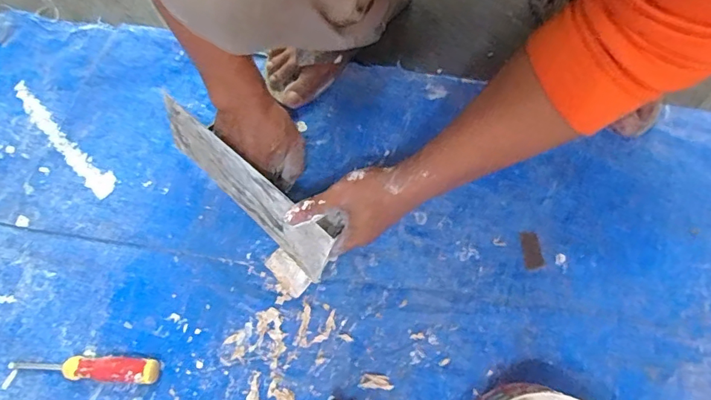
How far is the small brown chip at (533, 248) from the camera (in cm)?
58.0
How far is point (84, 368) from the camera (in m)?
0.54
